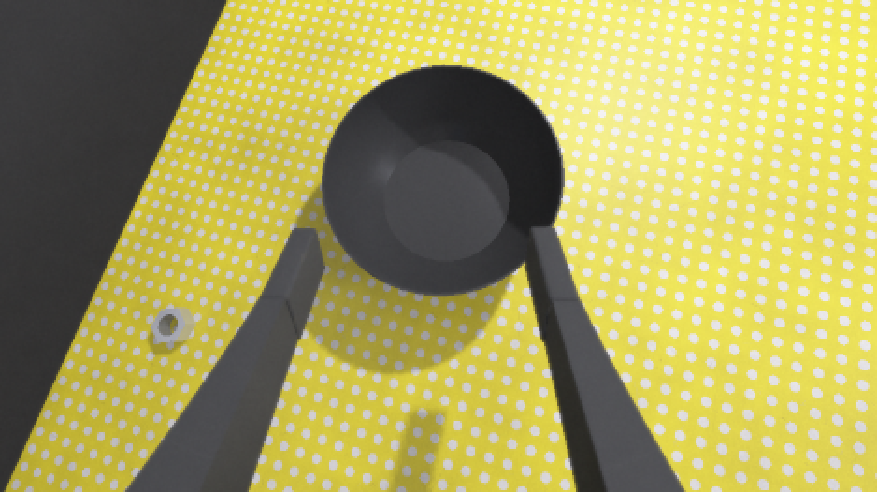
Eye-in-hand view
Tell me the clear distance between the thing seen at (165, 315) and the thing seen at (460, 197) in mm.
115
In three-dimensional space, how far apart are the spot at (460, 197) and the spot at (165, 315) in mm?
190
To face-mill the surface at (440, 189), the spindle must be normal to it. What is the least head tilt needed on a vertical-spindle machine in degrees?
0
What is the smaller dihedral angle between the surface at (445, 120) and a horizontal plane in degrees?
51
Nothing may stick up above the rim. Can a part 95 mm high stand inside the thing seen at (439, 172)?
No.
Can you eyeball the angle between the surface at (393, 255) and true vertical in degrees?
39
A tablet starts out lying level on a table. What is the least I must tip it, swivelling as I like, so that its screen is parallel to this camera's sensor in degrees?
11
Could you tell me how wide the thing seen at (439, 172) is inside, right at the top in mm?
119
